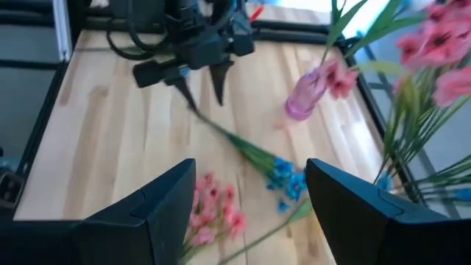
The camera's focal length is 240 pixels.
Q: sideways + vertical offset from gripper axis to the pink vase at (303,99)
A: The in-plane displacement from the gripper axis to the pink vase at (303,99) amounts to 13.7 cm right and 6.3 cm down.
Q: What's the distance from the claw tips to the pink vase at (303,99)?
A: It measures 43.2 cm.
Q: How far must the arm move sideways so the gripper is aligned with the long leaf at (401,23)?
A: Around 22.6 cm right.
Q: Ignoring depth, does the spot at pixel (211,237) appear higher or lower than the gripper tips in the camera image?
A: In the camera image, the spot at pixel (211,237) appears lower than the gripper tips.
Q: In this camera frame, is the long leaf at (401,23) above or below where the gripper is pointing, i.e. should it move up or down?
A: Head up to aim at the long leaf at (401,23).
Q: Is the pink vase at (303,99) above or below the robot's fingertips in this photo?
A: In the photo, the pink vase at (303,99) is above the robot's fingertips.
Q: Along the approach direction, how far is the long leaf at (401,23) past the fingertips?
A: 27.1 cm ahead.
